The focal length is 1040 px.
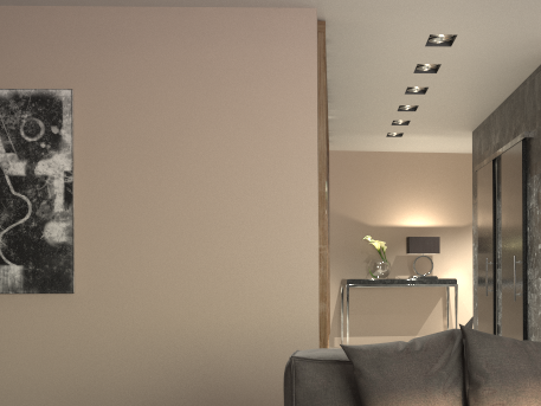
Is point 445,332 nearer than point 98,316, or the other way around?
point 445,332

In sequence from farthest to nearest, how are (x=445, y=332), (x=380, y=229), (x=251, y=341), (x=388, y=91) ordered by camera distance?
1. (x=380, y=229)
2. (x=388, y=91)
3. (x=251, y=341)
4. (x=445, y=332)

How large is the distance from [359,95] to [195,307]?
3619mm

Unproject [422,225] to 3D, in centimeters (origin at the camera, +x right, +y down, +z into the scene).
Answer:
(196, 29, 1336)

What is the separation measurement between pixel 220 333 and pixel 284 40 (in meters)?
1.73

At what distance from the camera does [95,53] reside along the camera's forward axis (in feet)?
20.3

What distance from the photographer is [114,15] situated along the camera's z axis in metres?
6.20

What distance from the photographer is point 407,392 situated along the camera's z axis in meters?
3.42

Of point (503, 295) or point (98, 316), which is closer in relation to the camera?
point (98, 316)

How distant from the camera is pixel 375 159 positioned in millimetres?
13358

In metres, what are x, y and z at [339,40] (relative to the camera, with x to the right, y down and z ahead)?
(0.46, -1.07, 6.97)

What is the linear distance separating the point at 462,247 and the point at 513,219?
193 inches

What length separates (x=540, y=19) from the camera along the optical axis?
6272 millimetres

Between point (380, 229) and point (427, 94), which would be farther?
point (380, 229)

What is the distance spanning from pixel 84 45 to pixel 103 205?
0.92 meters

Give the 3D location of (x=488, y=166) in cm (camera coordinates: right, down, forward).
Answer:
(210, -36, 993)

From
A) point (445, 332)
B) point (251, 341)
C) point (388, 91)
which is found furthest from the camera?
point (388, 91)

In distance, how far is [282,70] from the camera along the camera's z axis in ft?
20.1

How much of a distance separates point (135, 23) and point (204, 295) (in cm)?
161

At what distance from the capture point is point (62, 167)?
613cm

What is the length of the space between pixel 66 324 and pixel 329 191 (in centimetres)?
747

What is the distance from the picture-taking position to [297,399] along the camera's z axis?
3681mm

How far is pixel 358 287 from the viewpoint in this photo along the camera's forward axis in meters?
12.8
